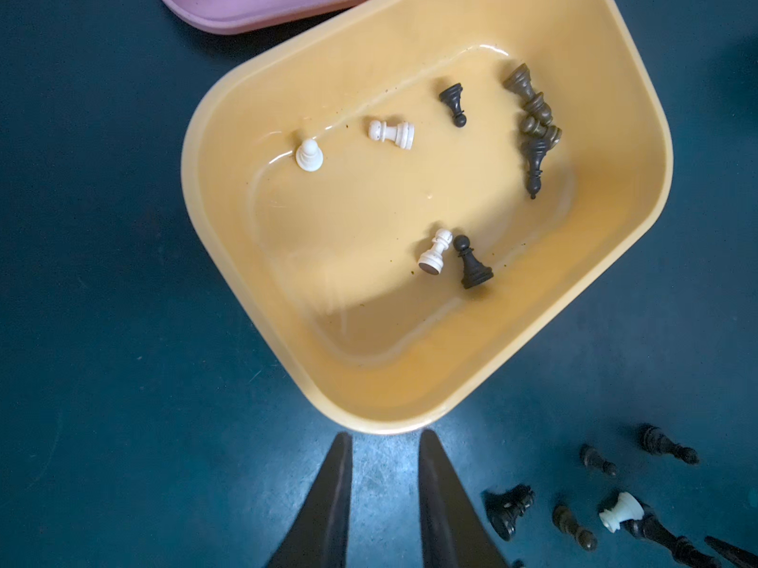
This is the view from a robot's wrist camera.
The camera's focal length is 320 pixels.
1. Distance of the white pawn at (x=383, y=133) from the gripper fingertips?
Right now, the white pawn at (x=383, y=133) is 16.9 centimetres from the gripper tips.
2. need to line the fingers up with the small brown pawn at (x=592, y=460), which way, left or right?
To line up with the small brown pawn at (x=592, y=460), the gripper must shift right.
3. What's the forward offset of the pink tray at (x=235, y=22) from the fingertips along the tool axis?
Along where the gripper points, the separation between its tips and the pink tray at (x=235, y=22) is 15.3 centimetres.
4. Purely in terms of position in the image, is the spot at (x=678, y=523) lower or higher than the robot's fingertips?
The spot at (x=678, y=523) is lower in the image.
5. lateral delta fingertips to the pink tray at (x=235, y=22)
Lining my fingers up with the pink tray at (x=235, y=22) takes a sideways move of 8.2 centimetres left.
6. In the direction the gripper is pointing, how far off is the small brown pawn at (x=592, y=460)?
Along the gripper's pointing direction, the small brown pawn at (x=592, y=460) lies ahead of the fingertips by 9.2 centimetres.
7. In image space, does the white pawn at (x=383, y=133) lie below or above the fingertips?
In the picture, the white pawn at (x=383, y=133) is above the fingertips.
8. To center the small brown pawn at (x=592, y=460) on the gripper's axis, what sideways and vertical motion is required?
The alignment correction needed for the small brown pawn at (x=592, y=460) in the gripper frame is 15.5 centimetres right and 13.4 centimetres down.
